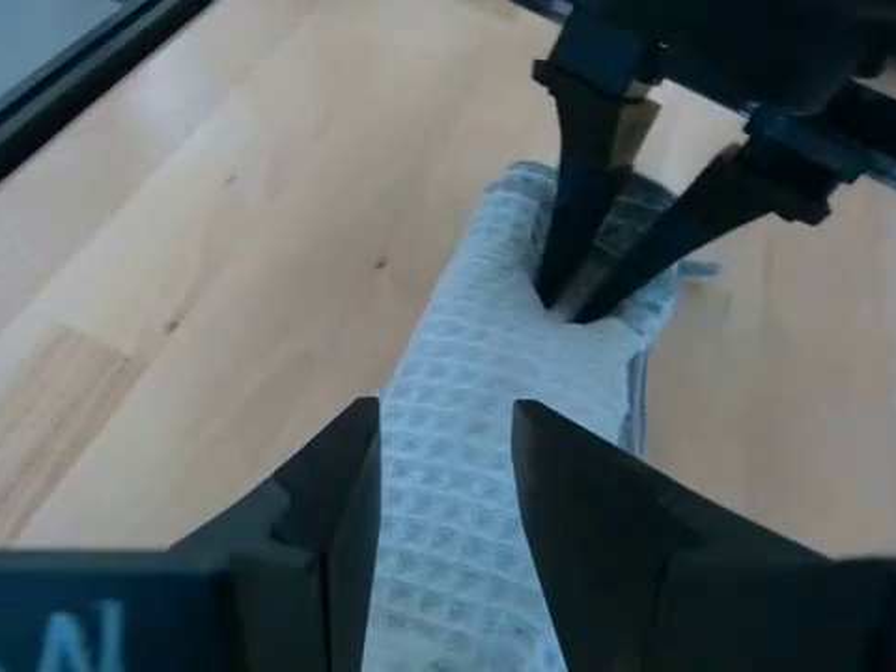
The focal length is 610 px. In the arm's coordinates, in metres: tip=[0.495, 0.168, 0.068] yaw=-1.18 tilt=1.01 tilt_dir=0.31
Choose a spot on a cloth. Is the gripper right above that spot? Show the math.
Cloth: pixel (497, 353)
Going straight down, the gripper lands at: (385, 559)
Error right in the picture ~ 0.034 m
Error up in the picture ~ 0.062 m
Picture right, in the arm's axes = (cos(yaw), sin(yaw)) = (cos(-1.18), sin(-1.18)) = (0.381, -0.925)
Picture up, in the arm's axes = (-sin(yaw), cos(yaw)) = (0.925, 0.381)
Move = error right * picture right + error up * picture up = 0.034 * (0.381, -0.925) + 0.062 * (0.925, 0.381) = (0.070, -0.008) m
Target = tip + move = (0.495, 0.168) + (0.070, -0.008) = (0.565, 0.160) m
Distance to move = sqrt(0.070**2 + (-0.008)**2) = 0.070 m
Lined up (within 0.02 m)? 0.070 >= 0.02, so no
